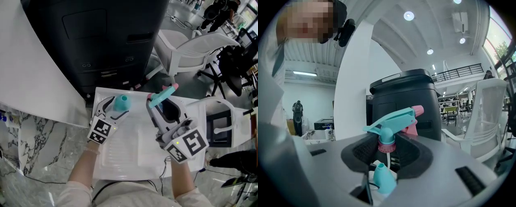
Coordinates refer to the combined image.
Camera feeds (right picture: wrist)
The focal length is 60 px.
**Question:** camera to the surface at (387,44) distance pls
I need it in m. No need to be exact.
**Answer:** About 3.2 m.

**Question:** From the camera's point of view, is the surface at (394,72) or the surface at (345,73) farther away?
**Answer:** The surface at (394,72).

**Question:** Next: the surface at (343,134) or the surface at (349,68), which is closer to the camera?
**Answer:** The surface at (343,134).

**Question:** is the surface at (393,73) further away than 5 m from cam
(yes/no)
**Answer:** No.

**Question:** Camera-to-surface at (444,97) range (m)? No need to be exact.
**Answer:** About 3.7 m.

